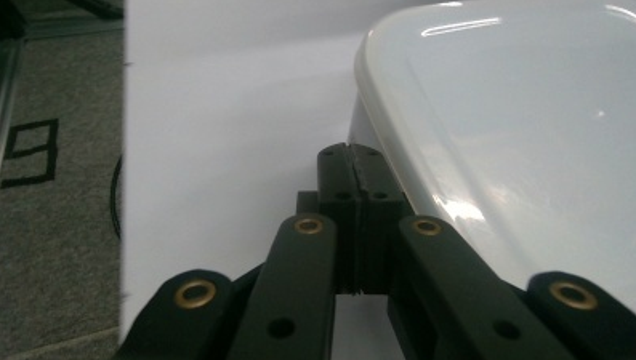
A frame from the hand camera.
measured depth of the point at (69, 146) (centimetres): 93
measured depth of the point at (383, 248) (centimetres): 9
measured depth of the point at (303, 77) (centimetres): 19
